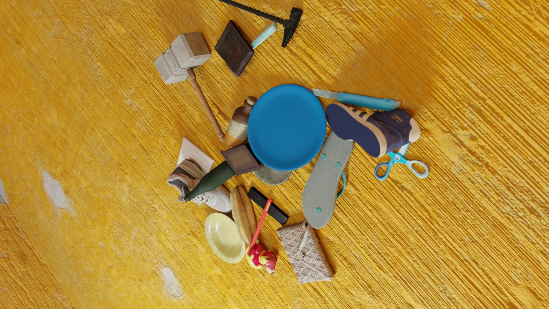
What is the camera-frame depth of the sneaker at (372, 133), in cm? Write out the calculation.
Edges: (327, 123), (420, 131)
Physical size across the view ≈ 20.8 cm
Size in pixels = √((420 − 327)² + (131 − 123)²) = 93 px
Focal length ≈ 390 px
Depth = focal length × physical size / size in pixels = 390 × 20.8 / 93 = 87.2 cm
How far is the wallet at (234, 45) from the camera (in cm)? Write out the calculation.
Edges: (230, 20), (238, 76)
Physical size across the view ≈ 15.4 cm
Size in pixels = √((238 − 230)² + (76 − 20)²) = 57 px
Depth = focal length × physical size / size in pixels = 390 × 15.4 / 57 = 105.4 cm
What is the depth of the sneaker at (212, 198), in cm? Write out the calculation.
Edges: (176, 165), (229, 212)
Physical size across the view ≈ 22.6 cm
Size in pixels = √((229 − 176)² + (212 − 165)²) = 71 px
Depth = focal length × physical size / size in pixels = 390 × 22.6 / 71 = 124.1 cm
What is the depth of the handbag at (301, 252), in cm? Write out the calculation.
Edges: (292, 224), (318, 281)
Physical size across the view ≈ 18.1 cm
Size in pixels = √((318 − 292)² + (281 − 224)²) = 63 px
Depth = focal length × physical size / size in pixels = 390 × 18.1 / 63 = 112.0 cm
